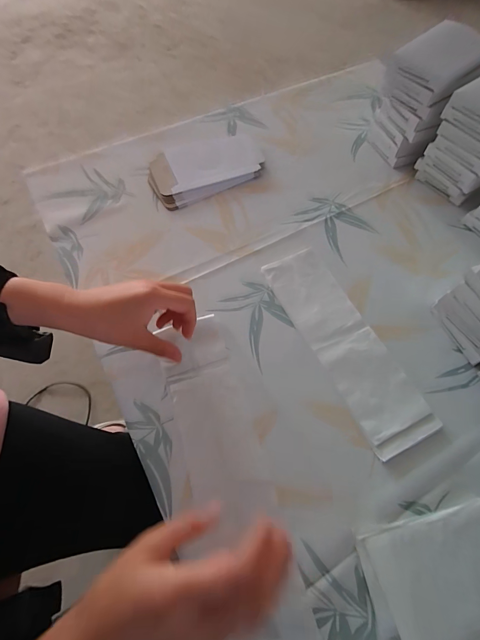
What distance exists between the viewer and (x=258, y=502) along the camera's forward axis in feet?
0.989

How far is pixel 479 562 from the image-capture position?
279 mm

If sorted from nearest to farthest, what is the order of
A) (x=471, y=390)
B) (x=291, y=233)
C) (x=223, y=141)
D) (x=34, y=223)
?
1. (x=471, y=390)
2. (x=291, y=233)
3. (x=223, y=141)
4. (x=34, y=223)

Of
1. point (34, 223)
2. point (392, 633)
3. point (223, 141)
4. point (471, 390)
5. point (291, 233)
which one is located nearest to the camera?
point (392, 633)

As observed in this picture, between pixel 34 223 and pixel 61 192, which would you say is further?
pixel 34 223

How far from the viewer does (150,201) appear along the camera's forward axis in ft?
1.626

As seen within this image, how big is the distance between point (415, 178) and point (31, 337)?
0.617 metres

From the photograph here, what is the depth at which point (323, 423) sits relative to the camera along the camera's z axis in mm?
339

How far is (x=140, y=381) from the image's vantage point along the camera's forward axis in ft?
1.184

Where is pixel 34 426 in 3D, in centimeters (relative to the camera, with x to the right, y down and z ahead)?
(-23.5, 12.2, 35.8)

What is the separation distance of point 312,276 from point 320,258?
35mm

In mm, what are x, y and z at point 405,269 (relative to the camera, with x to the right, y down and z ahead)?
(234, -72, 443)

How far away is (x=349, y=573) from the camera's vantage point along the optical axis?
0.281 metres

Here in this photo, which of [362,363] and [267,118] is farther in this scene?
[267,118]

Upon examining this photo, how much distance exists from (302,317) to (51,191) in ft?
1.491

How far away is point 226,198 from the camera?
0.500m

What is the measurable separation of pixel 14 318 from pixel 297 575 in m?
0.349

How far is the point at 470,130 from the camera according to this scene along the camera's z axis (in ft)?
1.334

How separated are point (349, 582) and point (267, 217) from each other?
1.467ft

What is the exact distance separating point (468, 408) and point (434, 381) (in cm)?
4.3

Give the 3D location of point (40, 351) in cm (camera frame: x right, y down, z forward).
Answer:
(-21.5, 3.4, 33.7)

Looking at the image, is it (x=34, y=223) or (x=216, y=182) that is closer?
(x=216, y=182)

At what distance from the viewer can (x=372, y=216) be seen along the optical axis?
0.489 m
